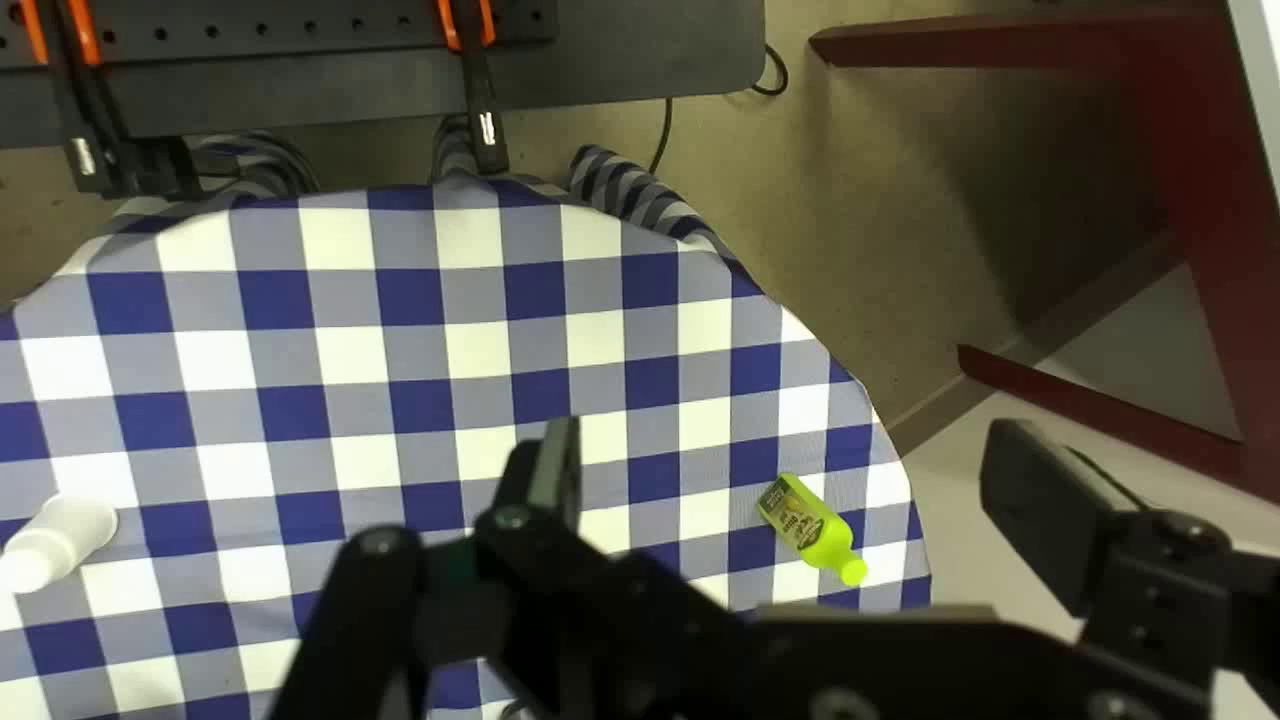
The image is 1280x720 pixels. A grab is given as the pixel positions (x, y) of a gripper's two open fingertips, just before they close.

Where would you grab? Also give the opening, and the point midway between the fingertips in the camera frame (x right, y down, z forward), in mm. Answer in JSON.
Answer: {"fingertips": [[813, 578], [848, 513]], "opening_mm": 56, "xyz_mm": [140, 136, 540]}

